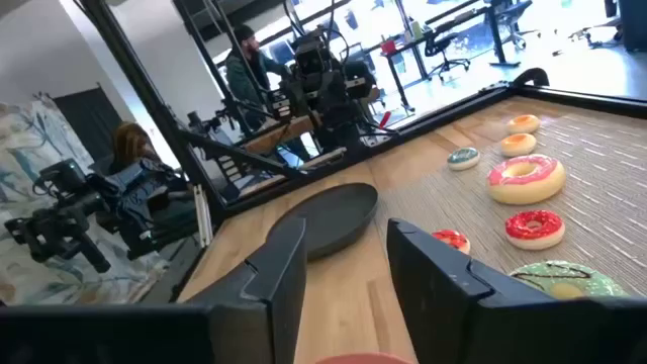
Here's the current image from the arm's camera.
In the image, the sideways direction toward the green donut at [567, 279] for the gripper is right.
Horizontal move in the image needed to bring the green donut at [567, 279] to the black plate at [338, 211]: left.
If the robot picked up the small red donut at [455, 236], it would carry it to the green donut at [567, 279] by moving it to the right in the frame.
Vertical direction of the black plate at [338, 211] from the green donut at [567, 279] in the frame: up
